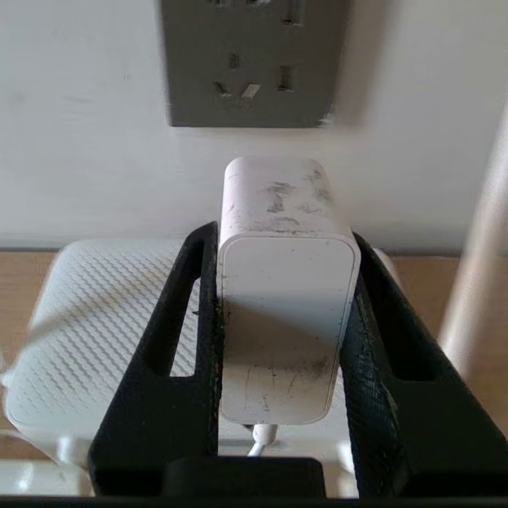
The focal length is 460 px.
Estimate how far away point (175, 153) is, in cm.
27.0
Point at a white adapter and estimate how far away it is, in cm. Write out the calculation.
Location: (289, 252)
Edge pixels: (218, 289), (353, 292)
Span in pixels = sqrt((353 - 218)^2 + (292 - 289)^2) = 135 px
Actual span ≈ 2.8 cm
Distance from the camera = focal length * actual span / span in pixels = 460 * 2.8 / 135 = 9.5 cm
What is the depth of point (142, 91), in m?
0.242
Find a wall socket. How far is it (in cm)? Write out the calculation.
Location: (252, 48)
Edge pixels: (166, 63), (338, 63)
Span in pixels = 338 - 166 = 172 px
Actual span ≈ 8.2 cm
Distance from the camera = focal length * actual span / span in pixels = 460 * 8.2 / 172 = 21.9 cm
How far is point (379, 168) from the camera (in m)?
0.286
